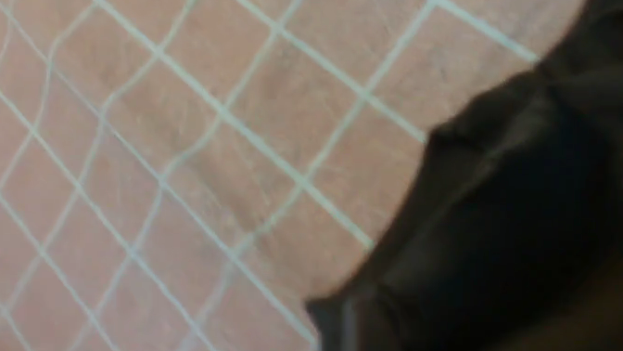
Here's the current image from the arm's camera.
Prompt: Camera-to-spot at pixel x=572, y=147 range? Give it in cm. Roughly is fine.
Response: 25 centimetres

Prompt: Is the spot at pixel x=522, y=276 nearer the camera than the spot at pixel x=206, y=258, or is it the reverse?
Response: The spot at pixel x=522, y=276

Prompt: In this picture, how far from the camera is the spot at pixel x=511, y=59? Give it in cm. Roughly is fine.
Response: 28 centimetres

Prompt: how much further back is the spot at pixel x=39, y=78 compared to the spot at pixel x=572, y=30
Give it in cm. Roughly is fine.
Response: 15 centimetres

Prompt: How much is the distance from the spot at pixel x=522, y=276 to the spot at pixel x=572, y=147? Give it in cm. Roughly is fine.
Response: 4 centimetres

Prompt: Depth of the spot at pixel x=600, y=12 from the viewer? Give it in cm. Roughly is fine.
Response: 25 centimetres

